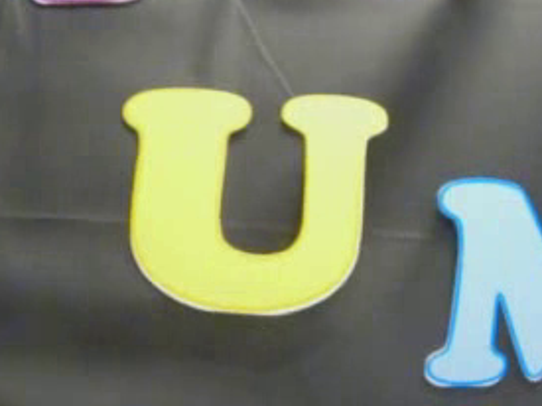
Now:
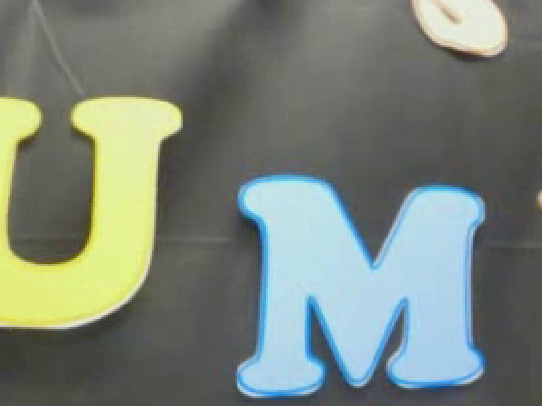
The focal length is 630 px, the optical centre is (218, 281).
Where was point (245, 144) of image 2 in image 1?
[443, 145]
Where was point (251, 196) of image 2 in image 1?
[449, 196]
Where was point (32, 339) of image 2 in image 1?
[241, 324]
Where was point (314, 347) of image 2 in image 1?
[498, 342]
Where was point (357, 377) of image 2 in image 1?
[534, 372]
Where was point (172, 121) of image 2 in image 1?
[379, 120]
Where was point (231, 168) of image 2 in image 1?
[430, 168]
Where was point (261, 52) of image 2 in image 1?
[456, 54]
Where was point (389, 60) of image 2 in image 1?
out of view
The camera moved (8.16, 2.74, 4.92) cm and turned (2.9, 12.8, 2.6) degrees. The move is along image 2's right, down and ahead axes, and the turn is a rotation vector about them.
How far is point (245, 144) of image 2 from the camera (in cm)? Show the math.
In image 1: (443, 145)
Lens distortion: too large to triangulate
Depth ≈ 82.7 cm
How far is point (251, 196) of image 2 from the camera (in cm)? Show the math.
In image 1: (449, 196)
Lens distortion: too large to triangulate
Depth ≈ 81.3 cm
